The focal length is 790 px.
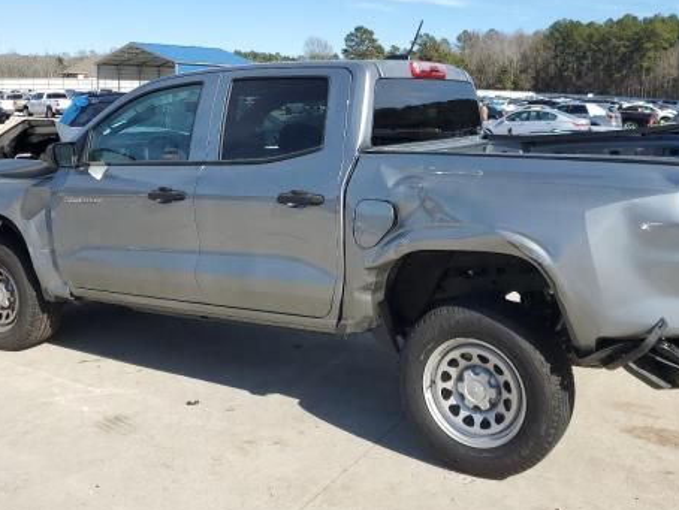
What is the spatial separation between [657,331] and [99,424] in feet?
9.84

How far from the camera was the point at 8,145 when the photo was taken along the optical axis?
244 inches

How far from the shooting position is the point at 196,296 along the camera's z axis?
15.4ft

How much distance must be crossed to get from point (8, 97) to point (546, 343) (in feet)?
214

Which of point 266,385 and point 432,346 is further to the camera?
point 266,385

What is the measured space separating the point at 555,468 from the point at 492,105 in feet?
167

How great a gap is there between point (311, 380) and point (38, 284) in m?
2.05

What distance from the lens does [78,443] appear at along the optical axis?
429 centimetres

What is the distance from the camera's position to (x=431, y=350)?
3865 millimetres

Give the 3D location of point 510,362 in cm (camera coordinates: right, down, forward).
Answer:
(79, 50, 367)

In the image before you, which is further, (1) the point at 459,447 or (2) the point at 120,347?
(2) the point at 120,347

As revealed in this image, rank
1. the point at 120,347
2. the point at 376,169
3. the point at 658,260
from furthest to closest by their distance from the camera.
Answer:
the point at 120,347 → the point at 376,169 → the point at 658,260

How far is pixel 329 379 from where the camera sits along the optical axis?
5.16 m

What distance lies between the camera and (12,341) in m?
5.71

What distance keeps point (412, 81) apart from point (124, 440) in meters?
2.54

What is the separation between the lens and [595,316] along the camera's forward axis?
346 centimetres

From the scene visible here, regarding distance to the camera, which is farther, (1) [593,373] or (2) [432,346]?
(1) [593,373]

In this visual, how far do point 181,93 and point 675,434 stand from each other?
3431mm

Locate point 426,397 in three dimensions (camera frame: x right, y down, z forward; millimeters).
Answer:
(430, 695, 3912)

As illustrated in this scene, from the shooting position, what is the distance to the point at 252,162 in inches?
173

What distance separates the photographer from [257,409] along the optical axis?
15.4 feet

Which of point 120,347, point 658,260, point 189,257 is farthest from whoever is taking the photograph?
point 120,347

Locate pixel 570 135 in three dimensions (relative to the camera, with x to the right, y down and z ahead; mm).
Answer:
(1444, -747, 4876)
